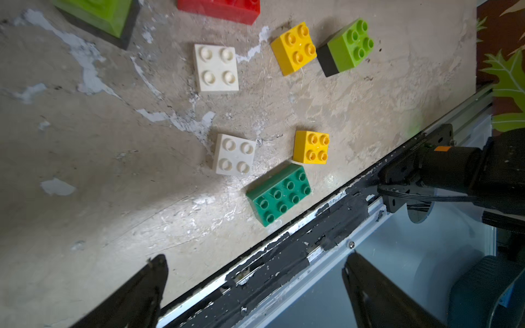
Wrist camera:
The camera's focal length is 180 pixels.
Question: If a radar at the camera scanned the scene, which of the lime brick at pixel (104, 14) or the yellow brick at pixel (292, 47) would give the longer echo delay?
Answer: the yellow brick

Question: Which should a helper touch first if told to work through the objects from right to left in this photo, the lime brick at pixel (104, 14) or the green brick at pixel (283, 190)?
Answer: the green brick

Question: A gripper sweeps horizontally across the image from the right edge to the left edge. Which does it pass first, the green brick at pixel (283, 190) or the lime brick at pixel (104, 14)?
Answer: the green brick

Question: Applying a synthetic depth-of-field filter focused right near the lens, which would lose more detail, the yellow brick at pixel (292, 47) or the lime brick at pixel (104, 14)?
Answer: the yellow brick

